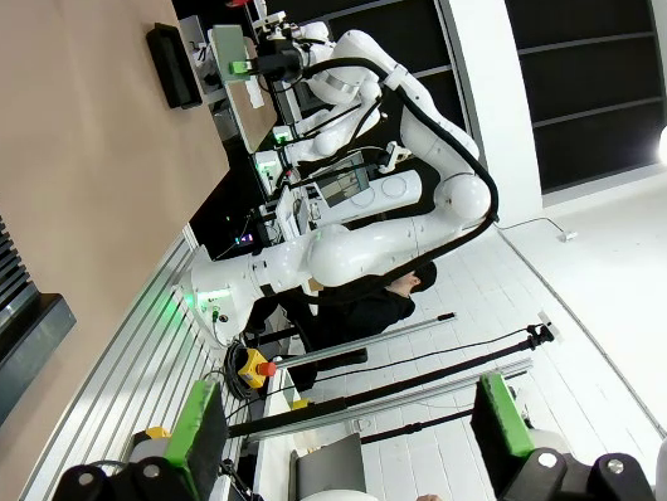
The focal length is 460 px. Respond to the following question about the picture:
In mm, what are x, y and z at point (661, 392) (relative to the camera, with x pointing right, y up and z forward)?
(2263, -978, 2467)

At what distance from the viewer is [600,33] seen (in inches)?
170.97

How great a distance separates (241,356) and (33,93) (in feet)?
2.81

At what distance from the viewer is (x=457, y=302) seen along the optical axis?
4243 millimetres

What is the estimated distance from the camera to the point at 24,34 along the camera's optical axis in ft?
1.28

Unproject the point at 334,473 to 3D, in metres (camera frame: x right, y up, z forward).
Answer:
(-0.002, -0.568, 1.065)

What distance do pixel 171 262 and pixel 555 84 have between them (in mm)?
5096

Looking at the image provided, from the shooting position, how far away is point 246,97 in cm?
214.8

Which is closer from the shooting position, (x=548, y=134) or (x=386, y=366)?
(x=386, y=366)

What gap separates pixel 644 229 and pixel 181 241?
4.78 metres

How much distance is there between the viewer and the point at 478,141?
15.654ft

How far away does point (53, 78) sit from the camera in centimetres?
44.7

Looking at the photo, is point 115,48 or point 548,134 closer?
point 115,48

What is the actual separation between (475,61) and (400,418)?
140.89 inches

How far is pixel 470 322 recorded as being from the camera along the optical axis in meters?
3.92

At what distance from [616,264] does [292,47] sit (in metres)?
4.07

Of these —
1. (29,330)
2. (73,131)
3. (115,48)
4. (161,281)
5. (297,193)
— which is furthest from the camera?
(297,193)

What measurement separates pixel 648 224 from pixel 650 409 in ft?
8.39

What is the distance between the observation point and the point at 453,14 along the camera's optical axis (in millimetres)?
4124

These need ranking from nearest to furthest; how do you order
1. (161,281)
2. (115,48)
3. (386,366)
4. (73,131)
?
1. (73,131)
2. (115,48)
3. (161,281)
4. (386,366)

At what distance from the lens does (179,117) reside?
2.802ft

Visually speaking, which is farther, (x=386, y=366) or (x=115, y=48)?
(x=386, y=366)

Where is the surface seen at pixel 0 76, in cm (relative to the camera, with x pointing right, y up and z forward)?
(-33.7, 17.6, 34.8)
